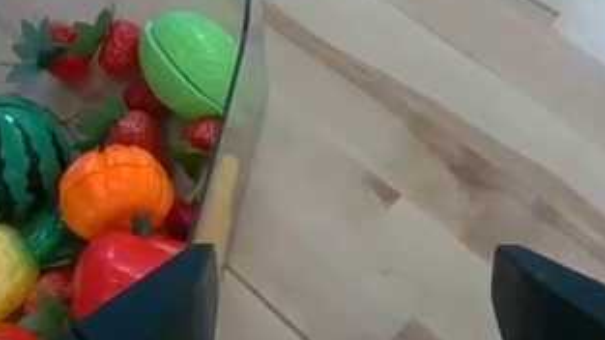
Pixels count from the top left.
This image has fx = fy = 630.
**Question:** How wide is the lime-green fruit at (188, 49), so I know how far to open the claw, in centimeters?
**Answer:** 4.8 centimetres

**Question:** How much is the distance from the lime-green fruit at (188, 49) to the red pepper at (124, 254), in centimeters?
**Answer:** 11.1 centimetres

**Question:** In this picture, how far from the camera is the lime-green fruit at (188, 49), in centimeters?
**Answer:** 31.9 centimetres

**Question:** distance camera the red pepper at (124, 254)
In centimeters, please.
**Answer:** 26.7 centimetres

